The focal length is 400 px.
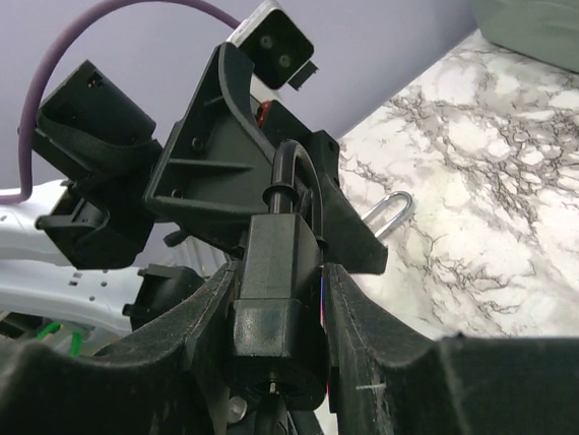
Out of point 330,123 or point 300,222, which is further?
point 330,123

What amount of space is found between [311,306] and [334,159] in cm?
17.1

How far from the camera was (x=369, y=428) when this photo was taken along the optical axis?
0.197 feet

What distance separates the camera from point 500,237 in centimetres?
40.2

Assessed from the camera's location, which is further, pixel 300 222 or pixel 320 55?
pixel 320 55

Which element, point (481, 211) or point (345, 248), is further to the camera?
point (481, 211)

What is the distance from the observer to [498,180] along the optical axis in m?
0.448

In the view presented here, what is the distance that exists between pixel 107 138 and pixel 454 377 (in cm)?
26.6

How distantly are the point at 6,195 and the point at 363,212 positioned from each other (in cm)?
39.3

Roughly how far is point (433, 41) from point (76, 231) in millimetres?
675

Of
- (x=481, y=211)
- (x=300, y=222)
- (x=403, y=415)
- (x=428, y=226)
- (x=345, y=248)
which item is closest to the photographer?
(x=403, y=415)

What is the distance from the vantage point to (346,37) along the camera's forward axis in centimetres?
66.1

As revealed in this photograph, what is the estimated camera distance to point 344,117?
2.400 ft

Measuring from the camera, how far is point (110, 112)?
0.834 feet

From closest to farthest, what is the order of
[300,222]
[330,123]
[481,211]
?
[300,222] → [481,211] → [330,123]

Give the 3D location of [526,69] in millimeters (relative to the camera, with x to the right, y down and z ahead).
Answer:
(330, -206, 539)

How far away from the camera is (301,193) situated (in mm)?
155

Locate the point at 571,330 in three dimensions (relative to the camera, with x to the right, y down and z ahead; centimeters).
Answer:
(23.1, 9.3, 31.4)

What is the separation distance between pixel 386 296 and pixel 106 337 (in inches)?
19.57

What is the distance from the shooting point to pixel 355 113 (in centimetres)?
73.3

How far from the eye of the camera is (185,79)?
61.1cm

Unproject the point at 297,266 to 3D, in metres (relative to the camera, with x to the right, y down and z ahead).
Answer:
(0.002, 0.014, 0.114)

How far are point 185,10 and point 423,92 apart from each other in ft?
1.253
